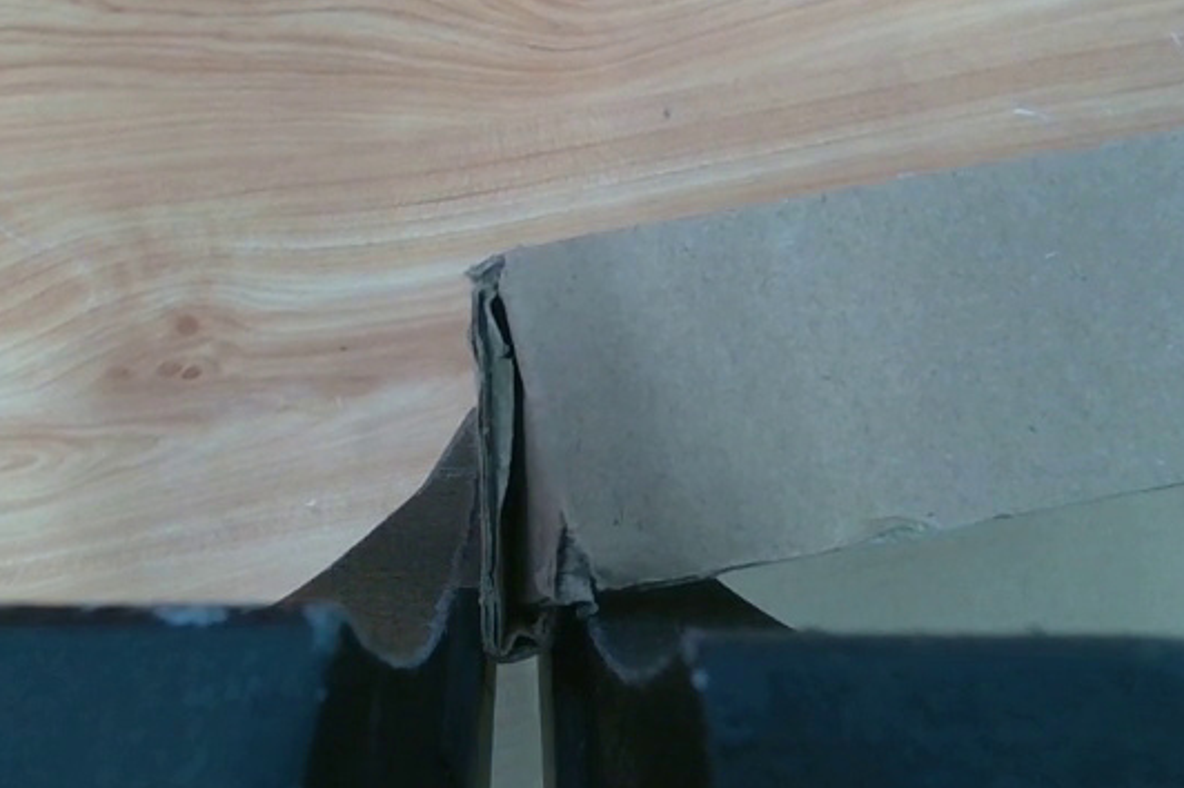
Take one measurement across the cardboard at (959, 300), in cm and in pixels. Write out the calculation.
True size ≈ 2.9 cm
Edges: (936, 175), (999, 514)
Size in the image = √((999 − 936)² + (514 − 175)²) = 345 px
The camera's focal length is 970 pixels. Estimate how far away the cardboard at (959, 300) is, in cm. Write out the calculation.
Depth = focal length × true size ÷ size in the image = 970 × 2.9 ÷ 345 = 8.2 cm
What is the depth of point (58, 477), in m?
0.216
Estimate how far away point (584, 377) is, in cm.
7.9
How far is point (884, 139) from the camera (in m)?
0.225
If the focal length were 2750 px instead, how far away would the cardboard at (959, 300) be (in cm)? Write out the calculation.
Depth = focal length × true size ÷ size in the image = 2750 × 2.9 ÷ 345 = 23.1 cm
